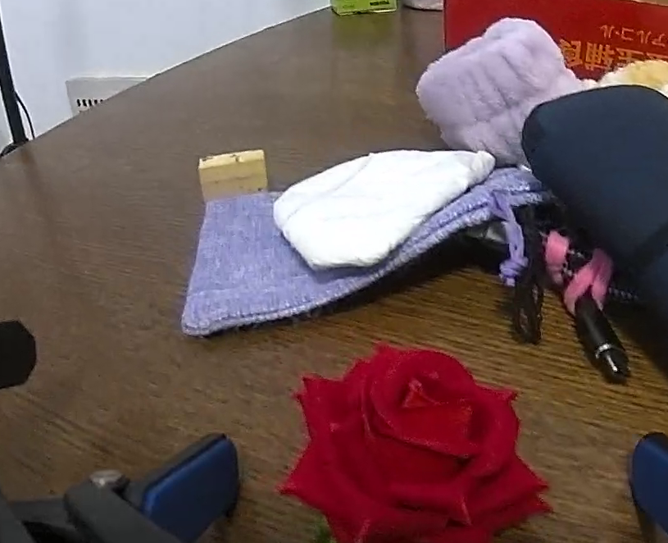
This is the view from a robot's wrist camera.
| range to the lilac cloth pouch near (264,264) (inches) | 9.4 |
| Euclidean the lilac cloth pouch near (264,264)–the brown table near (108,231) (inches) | 3.8 |
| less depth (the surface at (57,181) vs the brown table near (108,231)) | brown table near (108,231) |
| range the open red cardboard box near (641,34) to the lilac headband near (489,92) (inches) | 8.4 |
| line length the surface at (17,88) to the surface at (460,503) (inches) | 64.1 |
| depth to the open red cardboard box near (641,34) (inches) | 14.5 |
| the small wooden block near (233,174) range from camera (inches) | 11.1 |
